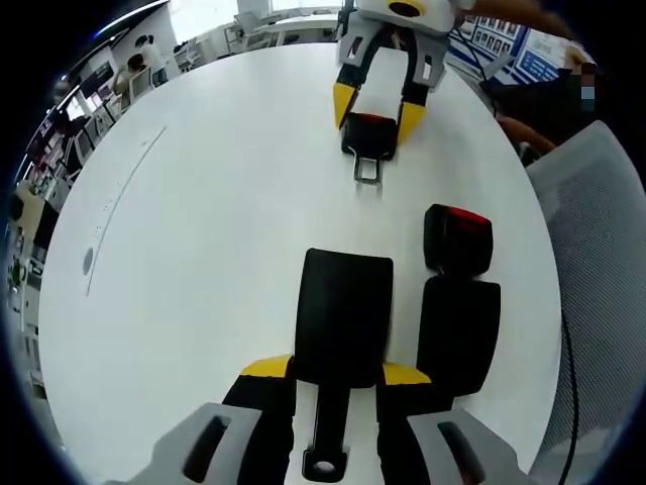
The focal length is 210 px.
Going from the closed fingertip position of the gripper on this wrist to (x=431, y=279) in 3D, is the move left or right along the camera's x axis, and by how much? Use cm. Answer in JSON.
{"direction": "right", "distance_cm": 5.8}

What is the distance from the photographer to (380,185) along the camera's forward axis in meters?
0.168

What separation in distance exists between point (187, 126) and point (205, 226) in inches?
7.90

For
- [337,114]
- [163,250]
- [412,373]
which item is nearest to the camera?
[412,373]

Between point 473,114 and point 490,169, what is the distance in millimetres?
141

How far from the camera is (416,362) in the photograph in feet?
0.374

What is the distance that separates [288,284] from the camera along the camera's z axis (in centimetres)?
14.0

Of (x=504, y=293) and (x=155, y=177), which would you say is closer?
(x=504, y=293)

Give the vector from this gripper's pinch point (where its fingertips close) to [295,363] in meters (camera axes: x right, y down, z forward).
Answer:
(-0.023, -0.002, -0.012)

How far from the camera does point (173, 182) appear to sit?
0.574ft

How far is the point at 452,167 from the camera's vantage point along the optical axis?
7.08 inches

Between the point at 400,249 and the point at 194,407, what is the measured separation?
0.201 m

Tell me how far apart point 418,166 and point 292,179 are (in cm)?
11.7

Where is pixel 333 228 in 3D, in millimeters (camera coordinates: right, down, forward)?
(1, -20, 154)

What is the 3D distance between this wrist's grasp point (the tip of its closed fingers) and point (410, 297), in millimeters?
63

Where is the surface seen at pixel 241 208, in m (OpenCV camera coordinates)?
(-0.073, -0.039, 0.160)

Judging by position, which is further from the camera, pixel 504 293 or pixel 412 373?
pixel 504 293

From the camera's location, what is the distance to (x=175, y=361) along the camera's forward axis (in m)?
0.119

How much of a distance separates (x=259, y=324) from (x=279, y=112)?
0.755 ft

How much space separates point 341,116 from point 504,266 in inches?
8.24

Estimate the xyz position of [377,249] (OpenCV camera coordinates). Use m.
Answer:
(0.032, -0.006, 0.149)

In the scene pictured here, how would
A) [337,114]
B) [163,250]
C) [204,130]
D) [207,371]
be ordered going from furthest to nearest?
[204,130], [337,114], [163,250], [207,371]

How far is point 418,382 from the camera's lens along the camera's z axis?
0.077 m

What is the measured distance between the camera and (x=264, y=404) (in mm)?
62

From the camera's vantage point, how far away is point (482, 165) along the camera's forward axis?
18.5 centimetres

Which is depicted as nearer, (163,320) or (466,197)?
(163,320)

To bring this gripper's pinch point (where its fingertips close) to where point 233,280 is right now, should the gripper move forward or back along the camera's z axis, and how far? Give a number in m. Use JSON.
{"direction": "forward", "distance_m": 0.025}
